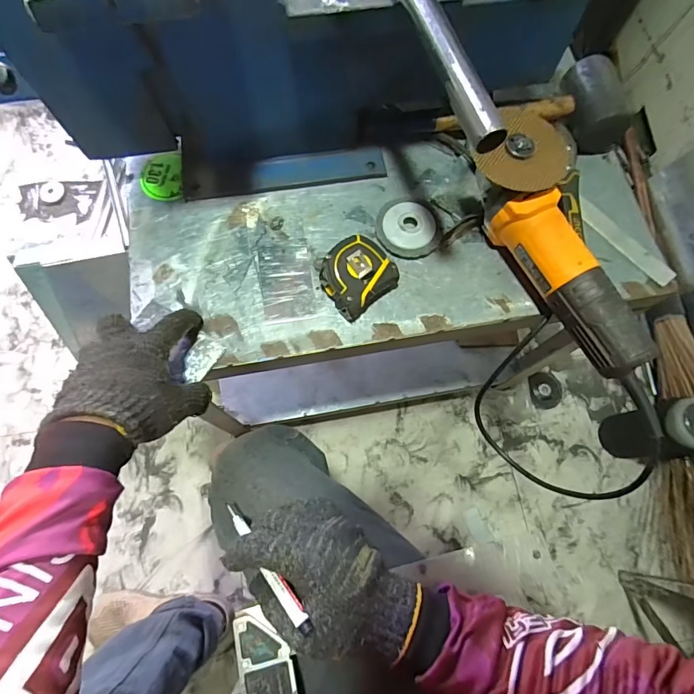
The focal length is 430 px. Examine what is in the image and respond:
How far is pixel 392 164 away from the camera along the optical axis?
52.7 centimetres

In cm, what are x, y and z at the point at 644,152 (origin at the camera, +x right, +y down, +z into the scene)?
(80.5, -52.6, 117.3)

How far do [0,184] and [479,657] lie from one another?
1.416 m

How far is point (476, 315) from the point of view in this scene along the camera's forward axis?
0.474 metres

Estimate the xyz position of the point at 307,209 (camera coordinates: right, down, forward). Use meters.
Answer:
(-0.047, -0.163, 0.511)

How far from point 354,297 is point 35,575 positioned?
1.066 ft

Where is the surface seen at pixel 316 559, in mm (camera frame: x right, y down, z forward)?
(-23, 161, 328)

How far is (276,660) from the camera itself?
0.368 meters

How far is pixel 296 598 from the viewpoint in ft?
1.080

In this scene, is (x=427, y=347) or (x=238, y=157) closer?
(x=238, y=157)

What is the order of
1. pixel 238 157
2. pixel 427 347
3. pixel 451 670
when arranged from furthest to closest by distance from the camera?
pixel 427 347
pixel 238 157
pixel 451 670

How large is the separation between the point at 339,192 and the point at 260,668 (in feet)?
1.589

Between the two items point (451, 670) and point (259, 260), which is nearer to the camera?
point (451, 670)

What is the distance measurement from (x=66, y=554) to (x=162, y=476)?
712 millimetres

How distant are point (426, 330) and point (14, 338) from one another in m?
0.998

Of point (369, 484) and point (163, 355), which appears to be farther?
point (369, 484)

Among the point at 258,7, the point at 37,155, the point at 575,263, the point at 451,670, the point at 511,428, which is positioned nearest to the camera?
the point at 451,670

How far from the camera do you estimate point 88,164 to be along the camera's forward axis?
1146mm

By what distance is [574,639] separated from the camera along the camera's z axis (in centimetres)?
32.9

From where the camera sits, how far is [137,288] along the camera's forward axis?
0.469m

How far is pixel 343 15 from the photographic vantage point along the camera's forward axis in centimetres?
36.1

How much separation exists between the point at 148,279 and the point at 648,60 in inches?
53.39

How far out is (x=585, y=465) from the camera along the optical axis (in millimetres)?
945
